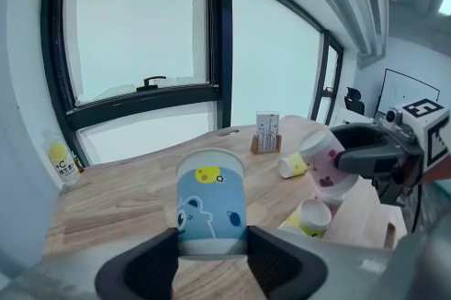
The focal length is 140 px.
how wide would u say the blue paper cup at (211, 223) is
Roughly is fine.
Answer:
5 cm, roughly.
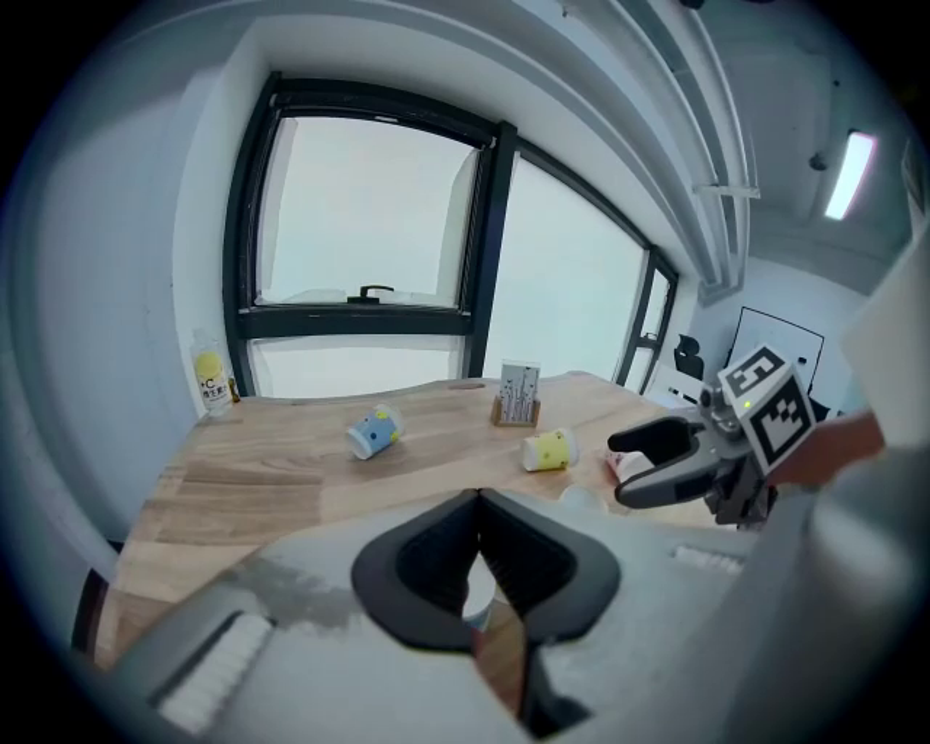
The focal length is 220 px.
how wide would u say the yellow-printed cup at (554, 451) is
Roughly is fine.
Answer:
6 cm, roughly.
